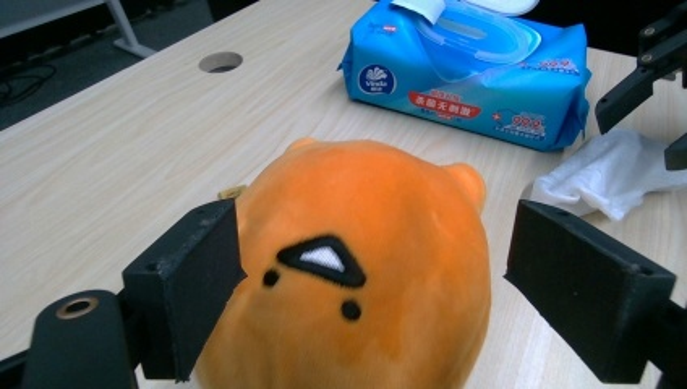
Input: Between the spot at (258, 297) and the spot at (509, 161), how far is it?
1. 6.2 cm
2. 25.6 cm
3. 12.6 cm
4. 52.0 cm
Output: 2. 25.6 cm
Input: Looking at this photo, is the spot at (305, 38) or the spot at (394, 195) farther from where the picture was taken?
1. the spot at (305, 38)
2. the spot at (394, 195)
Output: 1. the spot at (305, 38)
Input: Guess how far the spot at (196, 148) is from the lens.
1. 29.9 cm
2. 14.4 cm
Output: 1. 29.9 cm
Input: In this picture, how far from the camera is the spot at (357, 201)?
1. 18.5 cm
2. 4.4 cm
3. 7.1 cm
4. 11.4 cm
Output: 4. 11.4 cm
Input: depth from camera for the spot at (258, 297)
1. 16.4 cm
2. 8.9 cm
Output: 2. 8.9 cm
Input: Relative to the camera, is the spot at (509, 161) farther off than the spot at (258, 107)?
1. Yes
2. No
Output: 2. No
